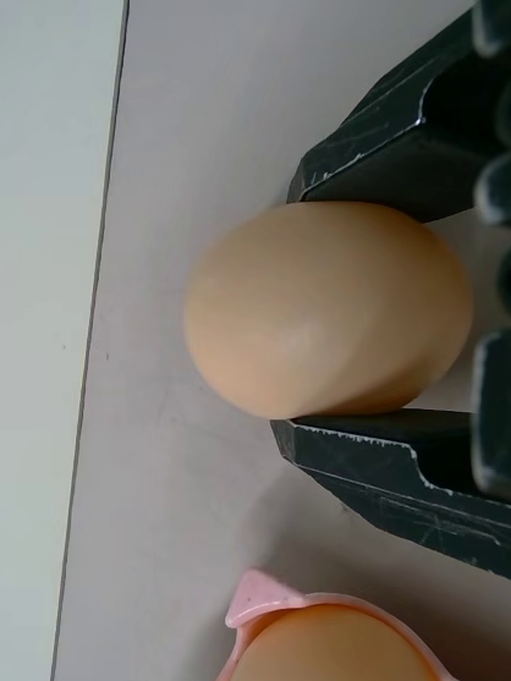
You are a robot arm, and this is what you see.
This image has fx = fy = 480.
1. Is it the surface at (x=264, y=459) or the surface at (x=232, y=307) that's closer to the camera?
surface at (x=232, y=307)
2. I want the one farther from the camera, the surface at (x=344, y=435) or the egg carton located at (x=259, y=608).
egg carton located at (x=259, y=608)
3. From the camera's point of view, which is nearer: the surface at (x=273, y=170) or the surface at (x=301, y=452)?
surface at (x=301, y=452)
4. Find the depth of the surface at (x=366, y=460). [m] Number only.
0.062
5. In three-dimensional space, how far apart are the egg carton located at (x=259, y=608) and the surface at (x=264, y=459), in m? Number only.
0.032
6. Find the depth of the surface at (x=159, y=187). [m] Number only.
0.124
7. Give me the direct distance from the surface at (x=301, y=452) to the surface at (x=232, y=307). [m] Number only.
0.025
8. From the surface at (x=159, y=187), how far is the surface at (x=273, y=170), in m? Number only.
0.033
